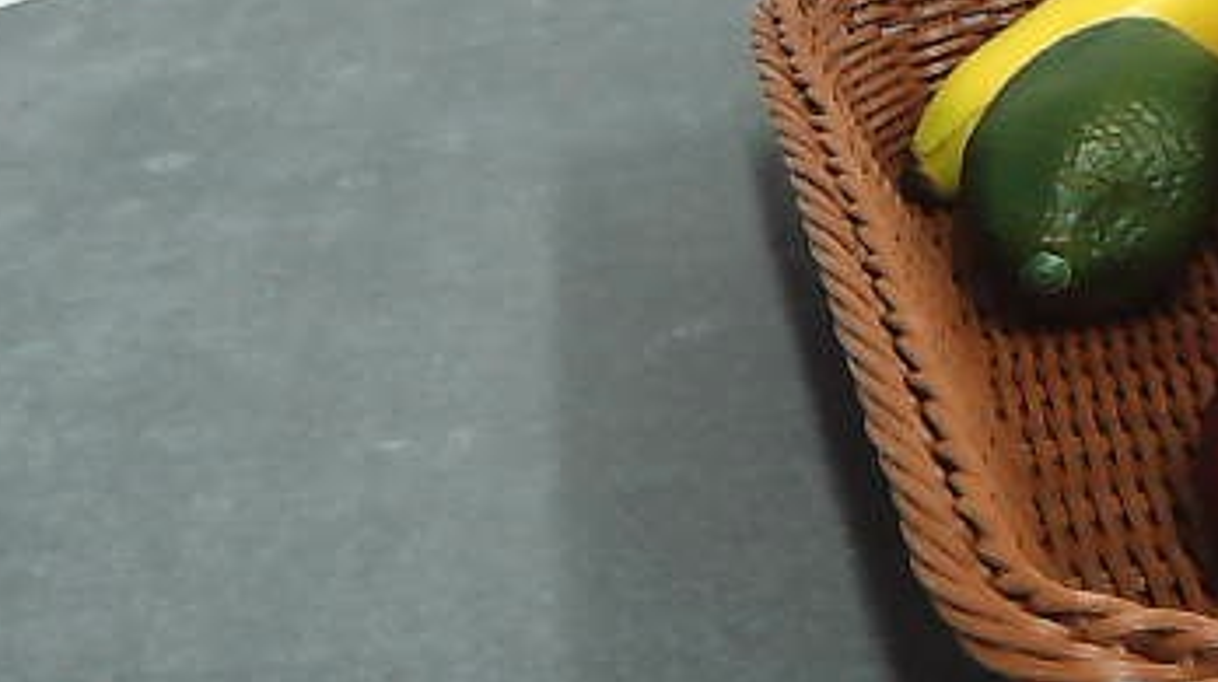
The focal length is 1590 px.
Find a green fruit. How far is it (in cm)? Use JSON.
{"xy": [1100, 162], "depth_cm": 33.1}
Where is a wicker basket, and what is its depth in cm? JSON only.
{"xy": [1037, 445], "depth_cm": 32.6}
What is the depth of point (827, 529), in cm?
32.8
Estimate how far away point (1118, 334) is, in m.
0.356
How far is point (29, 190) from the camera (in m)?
0.532
